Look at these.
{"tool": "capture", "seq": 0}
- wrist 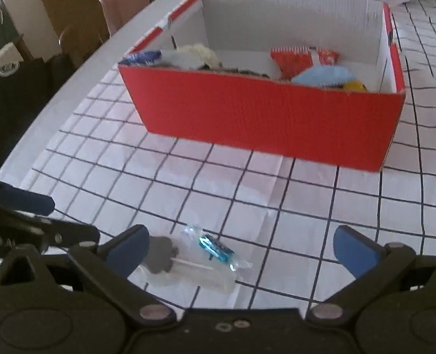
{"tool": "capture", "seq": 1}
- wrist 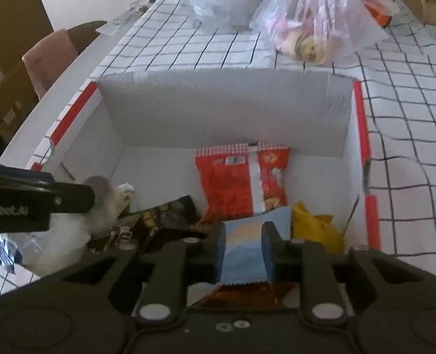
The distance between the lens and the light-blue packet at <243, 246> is 184 millimeters.
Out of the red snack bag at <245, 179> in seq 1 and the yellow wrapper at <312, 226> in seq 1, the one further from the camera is the red snack bag.
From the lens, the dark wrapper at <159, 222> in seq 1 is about 255 millimeters away.
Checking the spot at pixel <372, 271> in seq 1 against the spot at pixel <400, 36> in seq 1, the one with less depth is the spot at pixel <372, 271> in seq 1.
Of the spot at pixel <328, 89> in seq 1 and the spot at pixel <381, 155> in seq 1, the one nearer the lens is the spot at pixel <328, 89> in seq 1.
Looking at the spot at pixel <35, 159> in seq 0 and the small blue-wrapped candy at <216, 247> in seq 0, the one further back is the spot at pixel <35, 159> in seq 0.
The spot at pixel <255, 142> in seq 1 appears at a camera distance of 313 millimeters.
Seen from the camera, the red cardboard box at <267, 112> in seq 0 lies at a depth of 251 millimeters.
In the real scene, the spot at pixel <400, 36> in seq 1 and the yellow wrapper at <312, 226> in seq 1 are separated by 467 millimeters, point to point.
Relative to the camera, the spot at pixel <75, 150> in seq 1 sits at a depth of 277 millimeters.
